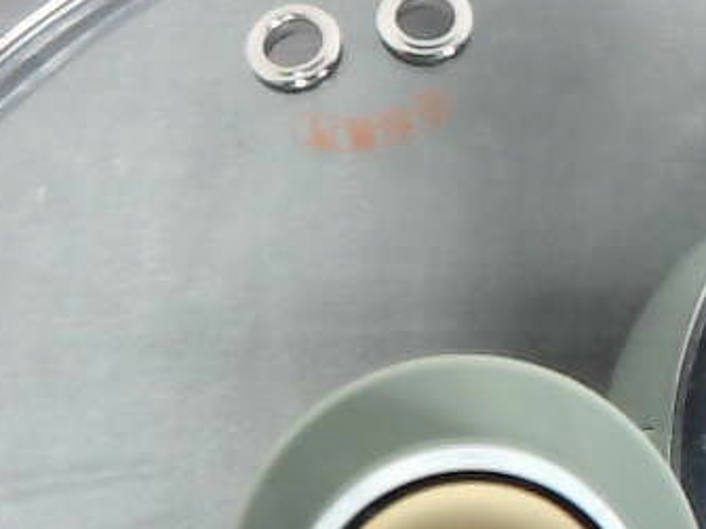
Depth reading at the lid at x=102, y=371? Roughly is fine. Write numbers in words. Forty centimetres
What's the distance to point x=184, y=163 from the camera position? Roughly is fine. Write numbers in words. Forty-one centimetres
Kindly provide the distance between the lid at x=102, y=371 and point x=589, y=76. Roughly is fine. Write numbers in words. Twenty-three centimetres
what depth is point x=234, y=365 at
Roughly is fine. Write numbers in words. Thirty-nine centimetres
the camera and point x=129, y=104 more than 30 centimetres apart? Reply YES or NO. YES
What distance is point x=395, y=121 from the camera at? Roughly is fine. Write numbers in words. Forty-one centimetres
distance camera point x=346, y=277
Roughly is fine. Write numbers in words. Forty centimetres
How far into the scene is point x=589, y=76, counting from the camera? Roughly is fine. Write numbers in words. Forty centimetres
